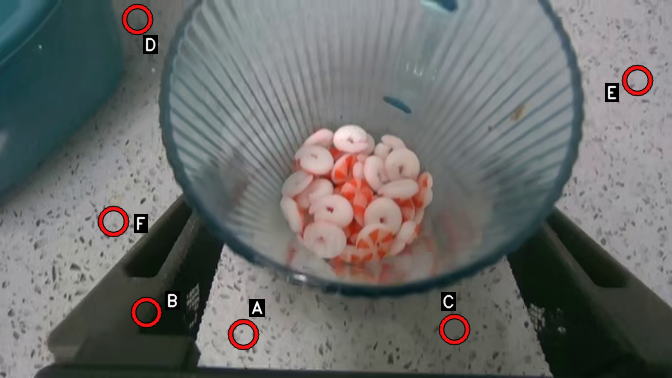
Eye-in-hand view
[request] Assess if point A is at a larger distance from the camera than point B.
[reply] yes
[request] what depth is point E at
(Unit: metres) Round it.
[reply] 0.19
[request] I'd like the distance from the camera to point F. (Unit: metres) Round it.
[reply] 0.17
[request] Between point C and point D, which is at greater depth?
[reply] point D
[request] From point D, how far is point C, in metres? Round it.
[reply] 0.25
